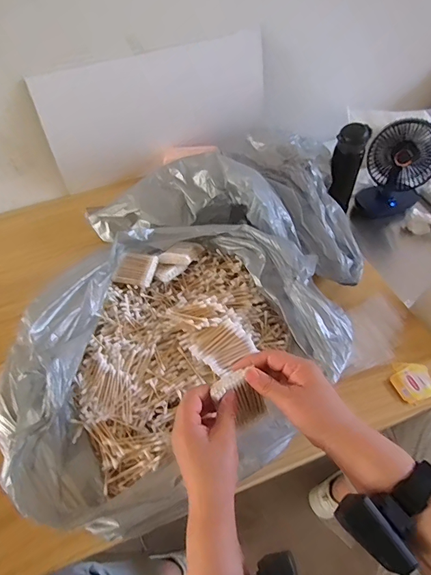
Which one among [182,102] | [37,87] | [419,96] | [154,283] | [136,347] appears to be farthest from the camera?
[419,96]

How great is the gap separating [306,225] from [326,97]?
1.403 feet

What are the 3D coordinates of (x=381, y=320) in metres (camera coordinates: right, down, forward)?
(0.296, 0.061, 0.710)

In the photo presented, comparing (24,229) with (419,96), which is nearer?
(24,229)

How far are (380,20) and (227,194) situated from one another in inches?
35.13

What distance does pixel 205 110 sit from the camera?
3.363 feet

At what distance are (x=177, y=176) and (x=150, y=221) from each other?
102mm

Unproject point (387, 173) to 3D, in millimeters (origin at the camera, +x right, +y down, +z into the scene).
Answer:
(395, -259, 938)

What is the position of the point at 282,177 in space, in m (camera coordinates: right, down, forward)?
(0.131, -0.216, 0.798)

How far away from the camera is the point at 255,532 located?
96.2cm

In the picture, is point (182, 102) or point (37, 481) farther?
point (182, 102)

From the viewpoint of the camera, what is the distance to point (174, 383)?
541 mm

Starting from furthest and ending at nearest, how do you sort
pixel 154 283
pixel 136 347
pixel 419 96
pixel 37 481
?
pixel 419 96, pixel 154 283, pixel 136 347, pixel 37 481

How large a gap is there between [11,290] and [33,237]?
0.134m

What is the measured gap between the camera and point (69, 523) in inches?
17.74

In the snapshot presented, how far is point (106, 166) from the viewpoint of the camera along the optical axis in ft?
3.306

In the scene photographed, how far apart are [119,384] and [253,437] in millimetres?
196

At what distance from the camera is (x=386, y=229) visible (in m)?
1.066

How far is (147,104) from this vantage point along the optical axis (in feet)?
3.229

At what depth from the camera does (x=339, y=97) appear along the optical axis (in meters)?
0.989

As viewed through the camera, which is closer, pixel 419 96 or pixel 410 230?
pixel 410 230

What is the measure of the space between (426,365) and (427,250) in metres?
0.396

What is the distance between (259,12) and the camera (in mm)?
876
